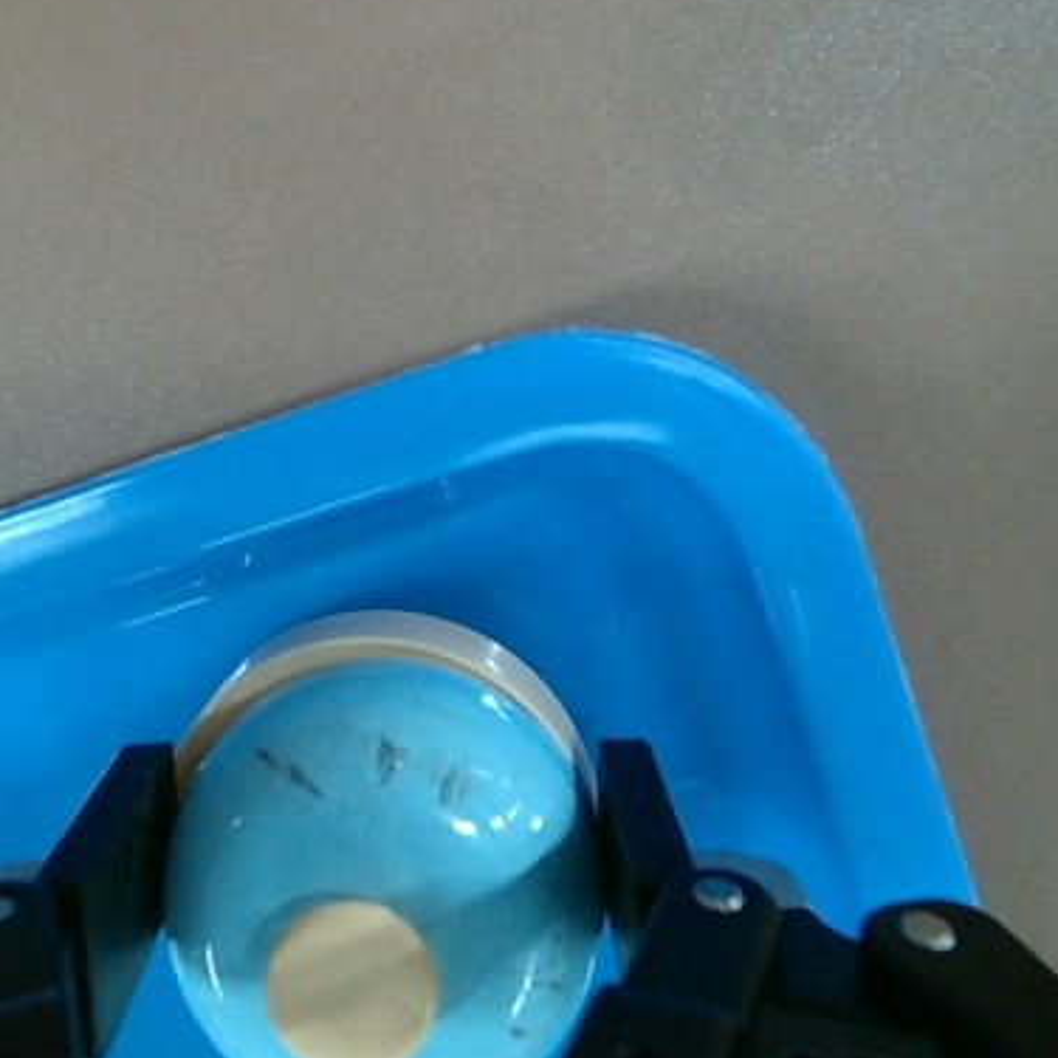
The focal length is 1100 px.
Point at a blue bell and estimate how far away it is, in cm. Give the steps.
Location: (379, 842)
Endpoints: (173, 836), (596, 836)
Apparent span = 596 - 173 = 423 px
Actual span: about 5.4 cm
Depth = focal length * actual span / apparent span = 1100 * 5.4 / 423 = 14.0 cm
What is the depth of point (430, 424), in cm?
13.9
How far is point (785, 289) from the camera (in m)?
0.17
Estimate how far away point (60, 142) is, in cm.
17.2
